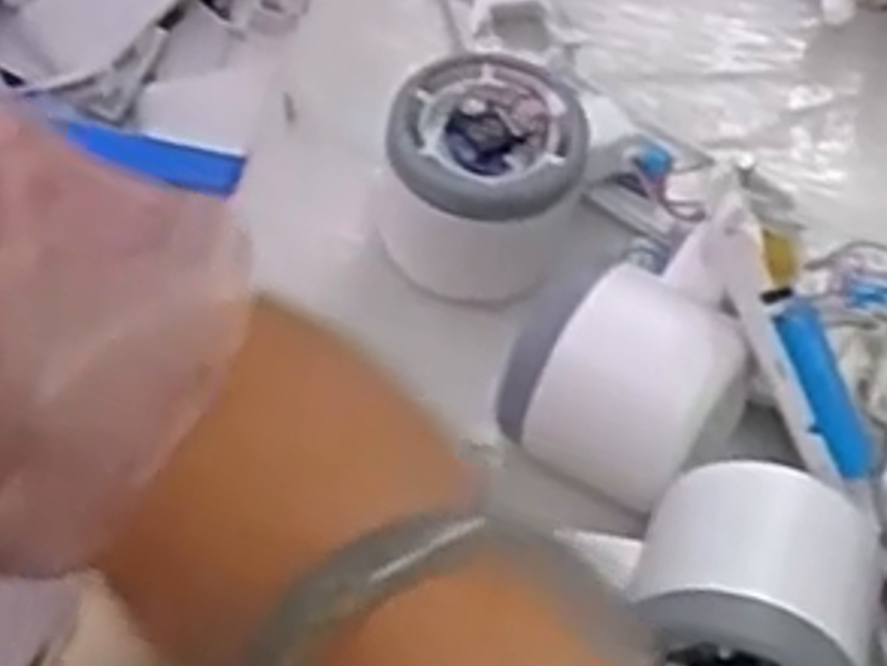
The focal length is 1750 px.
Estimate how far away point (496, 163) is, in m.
0.499
